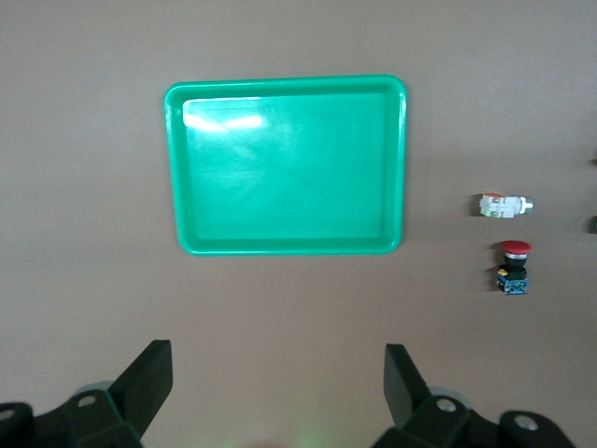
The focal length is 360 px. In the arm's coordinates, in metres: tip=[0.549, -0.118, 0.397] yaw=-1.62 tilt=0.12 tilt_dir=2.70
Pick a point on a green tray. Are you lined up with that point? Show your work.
Green tray: pixel (286, 165)
Spot straight below the gripper: (306, 216)
Gap right in the image ≈ -0.028 m
Gap up in the image ≈ 0.079 m
Image right, in the arm's axes = (cos(yaw), sin(yaw)) = (cos(-1.62), sin(-1.62)) = (-0.049, -0.999)
Image up, in the arm's axes = (-sin(yaw), cos(yaw)) = (0.999, -0.049)
Move = gap right × image right + gap up × image up = -0.028 × (-0.049, -0.999) + 0.079 × (0.999, -0.049) = (0.080, 0.024) m
New position = tip + move = (0.549, -0.118) + (0.080, 0.024) = (0.629, -0.094) m
Distance to move = √(0.080² + 0.024²) = 0.084 m
Lined up (within 0.02 m)? 0.084 ≥ 0.02, so no
